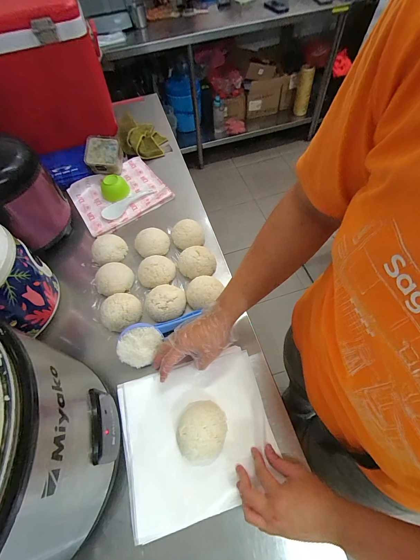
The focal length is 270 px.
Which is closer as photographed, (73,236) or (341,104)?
(341,104)

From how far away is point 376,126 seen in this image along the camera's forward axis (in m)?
0.229

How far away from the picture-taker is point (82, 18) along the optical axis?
2.426 ft

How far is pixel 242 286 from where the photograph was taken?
48.1 cm

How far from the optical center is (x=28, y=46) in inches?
28.60

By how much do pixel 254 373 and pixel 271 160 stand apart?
1.972 metres

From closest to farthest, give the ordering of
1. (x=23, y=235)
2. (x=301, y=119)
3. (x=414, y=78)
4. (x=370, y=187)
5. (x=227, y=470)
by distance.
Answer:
(x=414, y=78) → (x=370, y=187) → (x=227, y=470) → (x=23, y=235) → (x=301, y=119)

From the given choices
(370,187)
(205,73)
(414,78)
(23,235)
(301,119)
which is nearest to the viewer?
(414,78)

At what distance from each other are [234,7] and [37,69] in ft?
4.804

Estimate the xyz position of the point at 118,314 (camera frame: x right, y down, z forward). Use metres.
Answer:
(-0.210, 0.080, 0.613)

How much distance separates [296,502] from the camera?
1.300 feet

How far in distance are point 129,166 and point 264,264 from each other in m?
0.697

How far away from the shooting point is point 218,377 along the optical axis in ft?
1.841

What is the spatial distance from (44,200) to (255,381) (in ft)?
2.393

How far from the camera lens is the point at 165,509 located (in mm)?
458

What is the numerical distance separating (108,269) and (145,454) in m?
0.411

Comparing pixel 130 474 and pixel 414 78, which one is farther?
pixel 130 474

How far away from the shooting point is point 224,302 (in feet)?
1.620

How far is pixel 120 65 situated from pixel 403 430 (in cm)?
205.3

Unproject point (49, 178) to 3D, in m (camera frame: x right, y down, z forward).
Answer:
(-0.453, -0.287, 0.753)

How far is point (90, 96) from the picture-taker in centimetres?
104.5

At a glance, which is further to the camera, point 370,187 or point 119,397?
point 119,397

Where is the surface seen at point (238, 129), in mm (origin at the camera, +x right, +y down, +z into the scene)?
(216, -1125, 1996)
